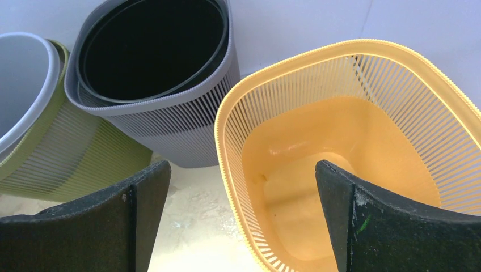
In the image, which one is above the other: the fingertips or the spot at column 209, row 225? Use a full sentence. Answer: In the image, the fingertips are above the spot at column 209, row 225.
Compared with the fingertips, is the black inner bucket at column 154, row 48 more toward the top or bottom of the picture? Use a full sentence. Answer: The black inner bucket at column 154, row 48 is nearer the top of the picture than the fingertips.
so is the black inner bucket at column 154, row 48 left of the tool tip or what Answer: yes
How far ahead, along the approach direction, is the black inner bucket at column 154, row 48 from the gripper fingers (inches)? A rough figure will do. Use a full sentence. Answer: The remaining forward travel before the fingers are even with the black inner bucket at column 154, row 48 is 14 in.
